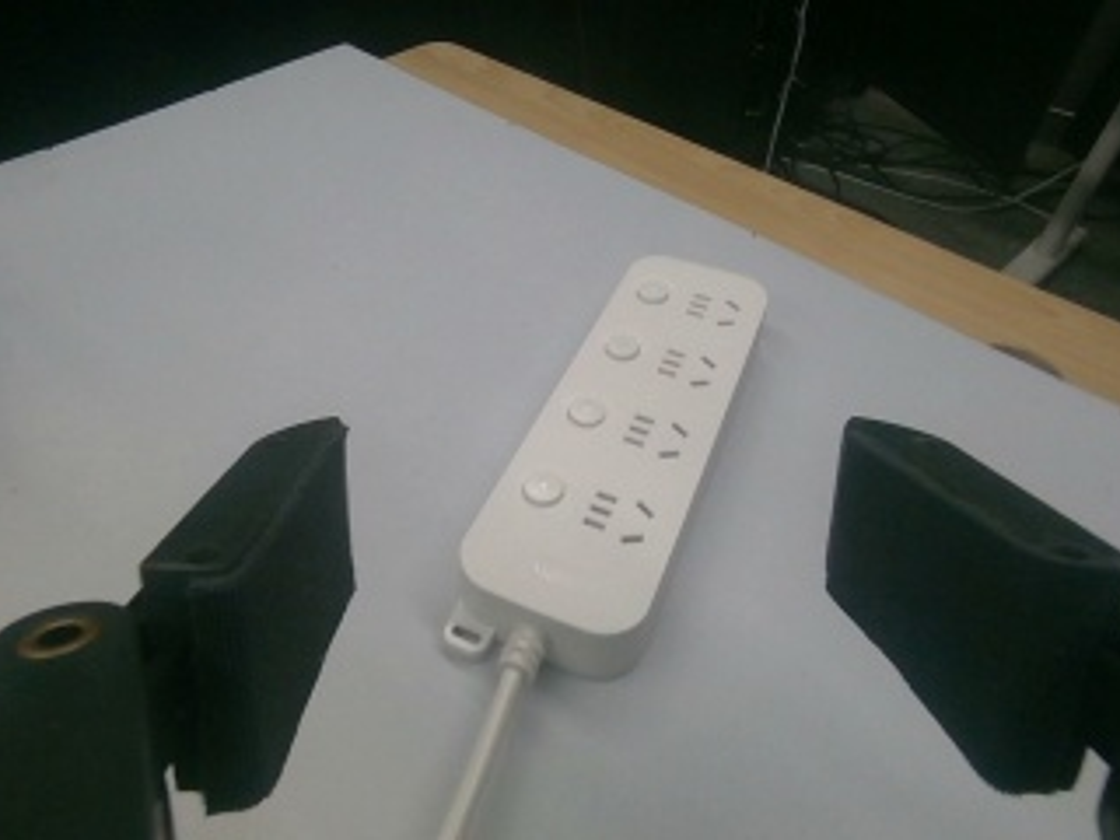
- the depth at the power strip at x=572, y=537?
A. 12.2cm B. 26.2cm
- B.
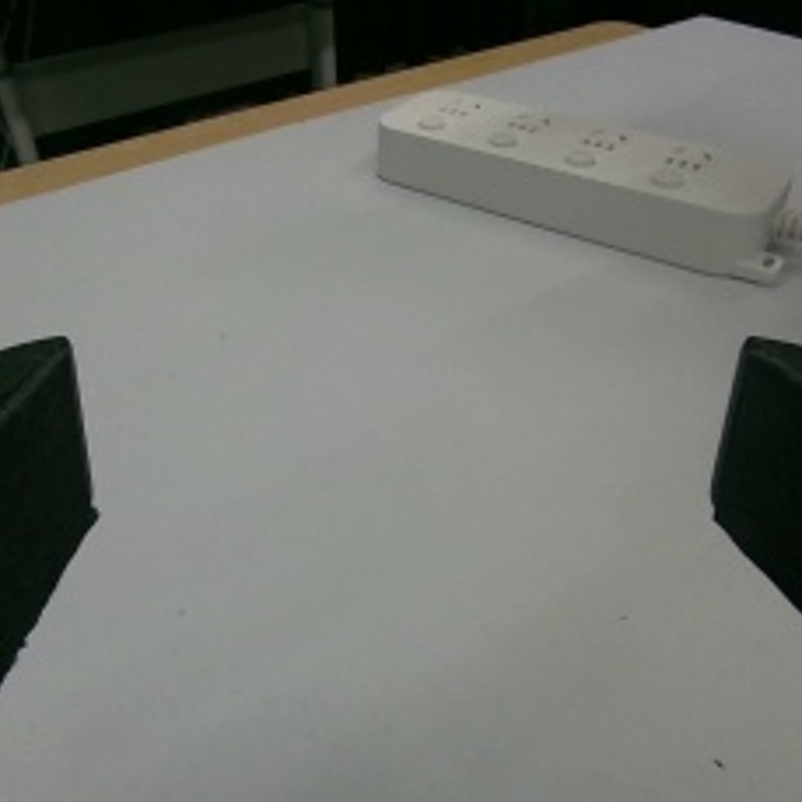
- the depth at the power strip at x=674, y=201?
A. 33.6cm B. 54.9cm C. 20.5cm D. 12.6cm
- A.
